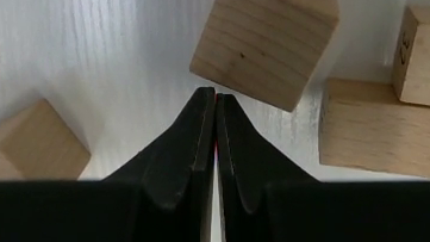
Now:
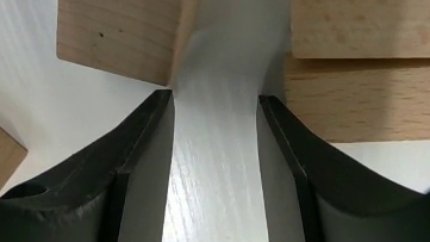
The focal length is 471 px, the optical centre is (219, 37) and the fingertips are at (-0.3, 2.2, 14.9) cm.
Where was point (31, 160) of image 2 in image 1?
[94, 164]
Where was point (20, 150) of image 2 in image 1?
[85, 153]
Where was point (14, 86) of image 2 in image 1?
[97, 90]
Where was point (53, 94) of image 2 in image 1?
[134, 103]
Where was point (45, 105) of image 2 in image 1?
[124, 112]
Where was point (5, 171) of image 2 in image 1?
[73, 171]
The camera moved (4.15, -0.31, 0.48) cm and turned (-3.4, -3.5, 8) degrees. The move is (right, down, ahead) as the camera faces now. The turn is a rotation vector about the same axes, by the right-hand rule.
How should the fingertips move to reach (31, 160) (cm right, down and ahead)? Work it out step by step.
Same point in image 1: (94, 164)
Lens distortion: small
Corrected for the turn = (94, 164) rotated by (3.4, 3.5, -8) degrees = (142, 147)
Shift in x = 142 − 31 = 111 px
Pixels from centre = 142 − 219 = -77 px
Depth = (focal length × move right − pixels from centre × move ahead) ÷ shift = (471 × 4.15 − (-77) × 0.48) ÷ 111 = (1954.65 − (-36.96)) ÷ 111 = 1991.61 ÷ 111 = 17.9 cm
Right of the camera = (x − centre x) × depth ÷ focal length = (31 − 219) × 17.9 ÷ 471 = -7.1 cm
Down from the camera = (y − centre y) × depth ÷ focal length = (160 − 37) × 17.9 ÷ 471 = 4.7 cm
From the fingertips = (right, down, depth) − fingertips = (-7.1, 4.7, 17.9) − (-0.3, 2.2, 14.9) = (-6.8, 2.5, 3.0) cm
Between the fingers? no
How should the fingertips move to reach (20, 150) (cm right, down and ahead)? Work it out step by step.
Same point in image 1: (85, 153)
Lens distortion: small
Corrected for the turn = (85, 153) rotated by (3.4, 3.5, -8) degrees = (132, 137)
Shift in x = 132 − 20 = 112 px
Pixels from centre = 132 − 219 = -87 px
Depth = (focal length × move right − pixels from centre × move ahead) ÷ shift = (471 × 4.15 − (-87) × 0.48) ÷ 112 = (1954.65 − (-41.76)) ÷ 112 = 1996.41 ÷ 112 = 17.8 cm
Right of the camera = (x − centre x) × depth ÷ focal length = (20 − 219) × 17.8 ÷ 471 = -7.5 cm
Down from the camera = (y − centre y) × depth ÷ focal length = (150 − 37) × 17.8 ÷ 471 = 4.3 cm
From the fingertips = (right, down, depth) − fingertips = (-7.5, 4.3, 17.8) − (-0.3, 2.2, 14.9) = (-7.2, 2.1, 2.9) cm
Between the fingers? no
